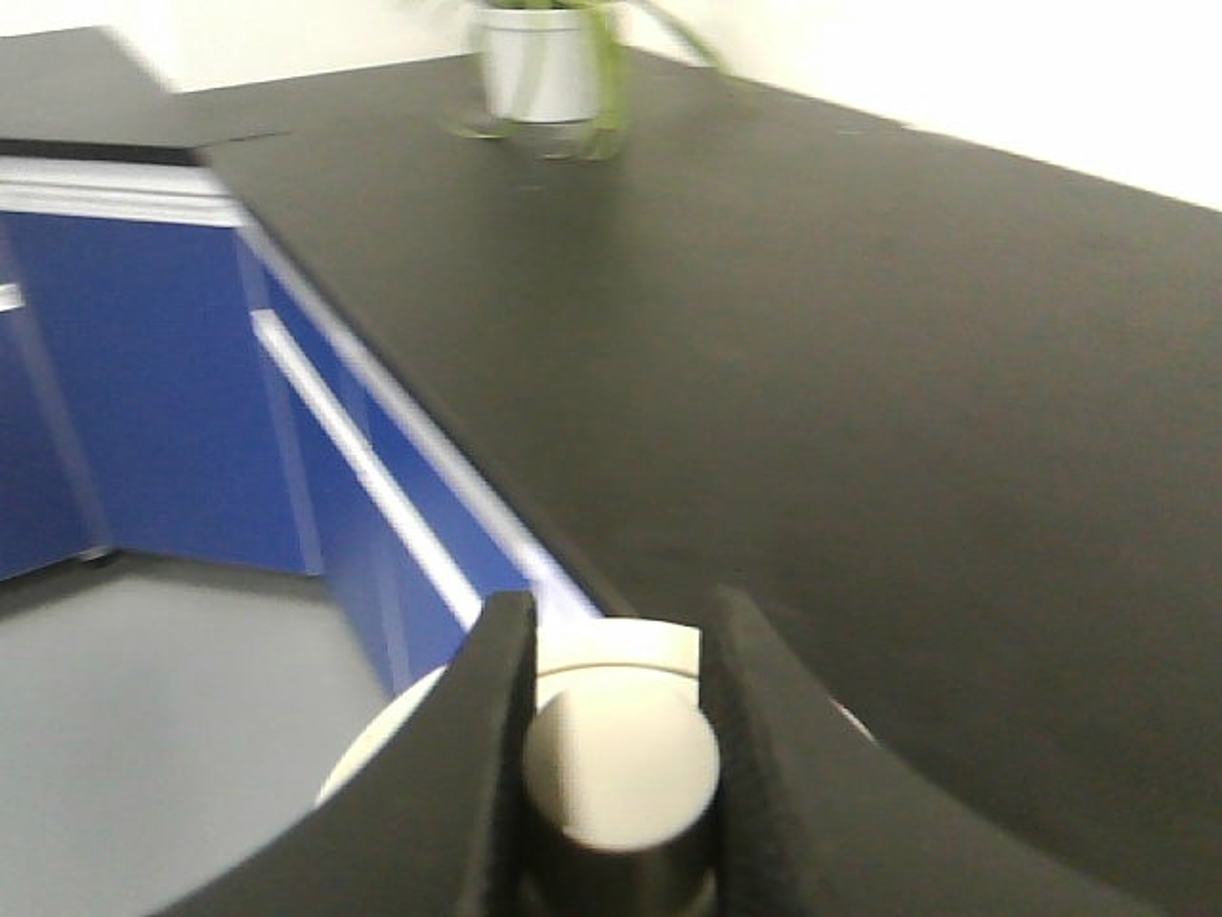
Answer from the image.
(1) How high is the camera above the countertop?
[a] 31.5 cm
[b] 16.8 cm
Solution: a
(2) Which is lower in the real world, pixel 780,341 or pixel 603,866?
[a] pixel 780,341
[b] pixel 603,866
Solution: a
